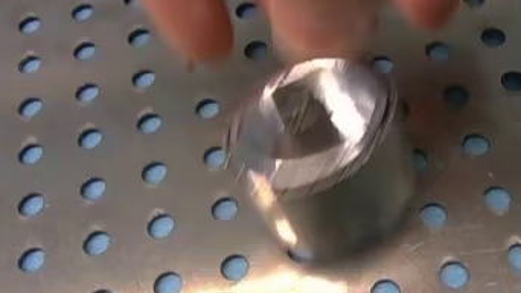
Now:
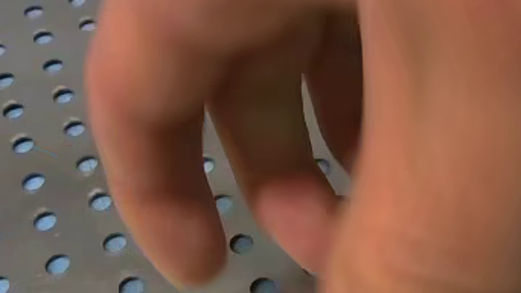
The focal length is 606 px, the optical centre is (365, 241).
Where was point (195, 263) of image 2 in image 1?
moved
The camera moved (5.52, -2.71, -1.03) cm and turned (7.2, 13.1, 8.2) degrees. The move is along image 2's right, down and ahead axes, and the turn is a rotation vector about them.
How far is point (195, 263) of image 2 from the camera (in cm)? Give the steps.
In image 1: it moved, so can't triangulate
Depth: about 12.4 cm
